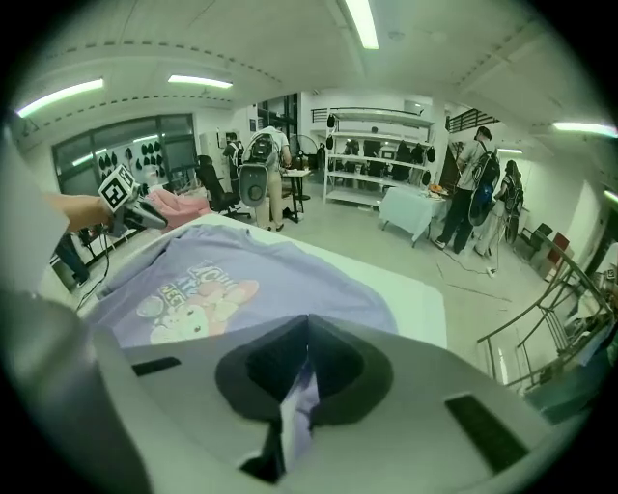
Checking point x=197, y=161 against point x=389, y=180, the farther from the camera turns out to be point x=197, y=161.
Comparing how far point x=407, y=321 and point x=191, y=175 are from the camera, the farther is point x=191, y=175.
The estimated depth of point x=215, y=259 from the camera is 0.3 m.
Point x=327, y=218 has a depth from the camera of 2.4 m.
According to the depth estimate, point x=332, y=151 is 2.6 m from the camera.
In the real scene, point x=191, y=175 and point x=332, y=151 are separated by 3.8 m, point to point.
